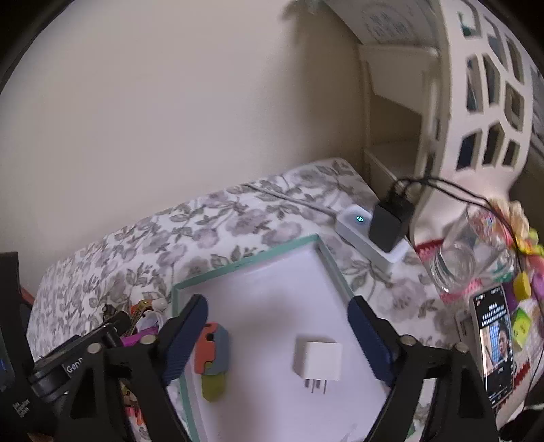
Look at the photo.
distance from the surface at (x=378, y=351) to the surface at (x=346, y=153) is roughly 506 mm
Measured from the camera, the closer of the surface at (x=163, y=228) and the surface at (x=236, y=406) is the surface at (x=236, y=406).
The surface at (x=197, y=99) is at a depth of 330 mm.
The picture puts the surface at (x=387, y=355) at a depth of 63 mm.
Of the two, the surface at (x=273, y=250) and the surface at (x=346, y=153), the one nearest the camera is the surface at (x=273, y=250).
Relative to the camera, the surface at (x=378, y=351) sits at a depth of 68 mm.
